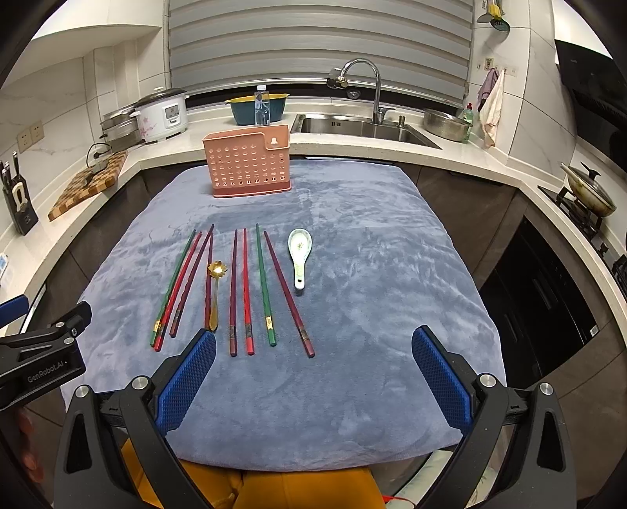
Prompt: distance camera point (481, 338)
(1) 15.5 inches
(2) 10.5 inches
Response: (2)

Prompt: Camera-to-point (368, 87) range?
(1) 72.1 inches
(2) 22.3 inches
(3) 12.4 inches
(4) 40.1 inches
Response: (4)

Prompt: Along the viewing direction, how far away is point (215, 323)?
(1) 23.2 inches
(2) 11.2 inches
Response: (2)

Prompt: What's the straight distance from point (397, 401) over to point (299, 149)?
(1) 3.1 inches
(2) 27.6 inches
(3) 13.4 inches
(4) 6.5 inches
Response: (2)

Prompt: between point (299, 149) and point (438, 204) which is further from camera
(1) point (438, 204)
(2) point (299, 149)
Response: (1)

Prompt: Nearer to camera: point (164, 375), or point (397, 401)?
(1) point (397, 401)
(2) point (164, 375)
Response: (2)

